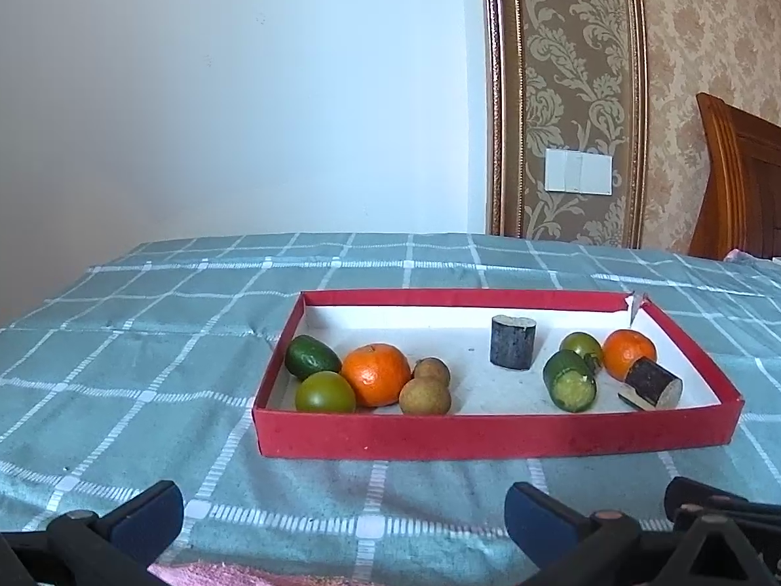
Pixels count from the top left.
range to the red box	423 mm
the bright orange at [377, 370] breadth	39 mm
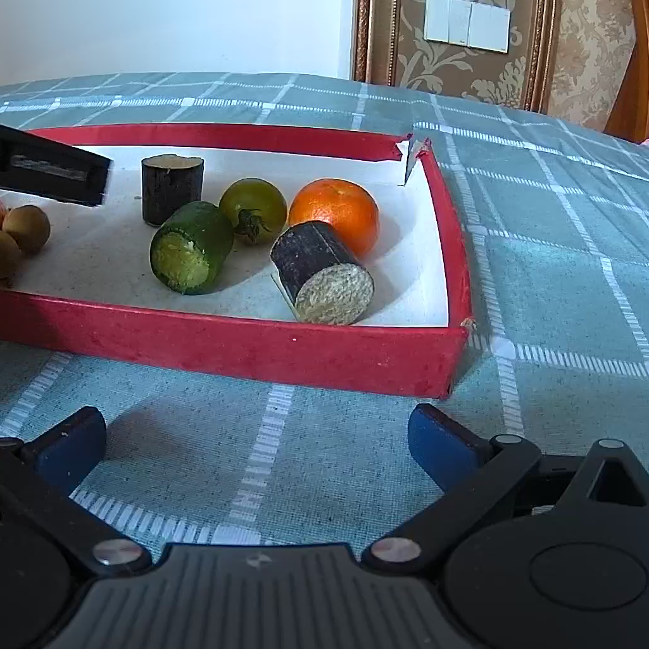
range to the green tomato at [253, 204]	229 mm
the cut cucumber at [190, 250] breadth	33 mm
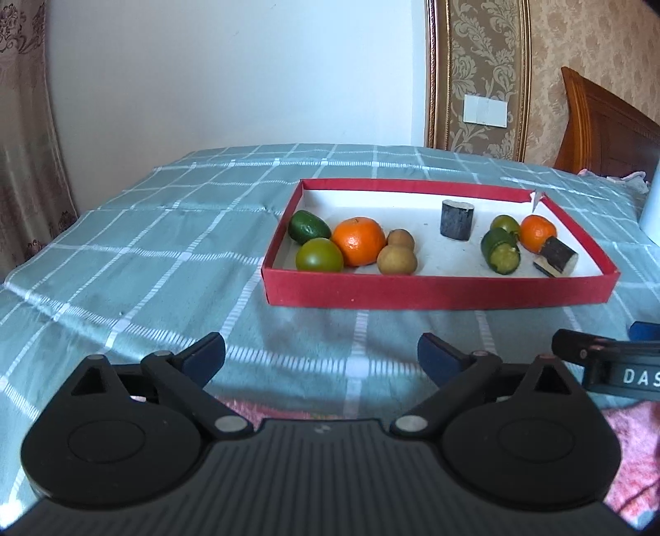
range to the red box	209 mm
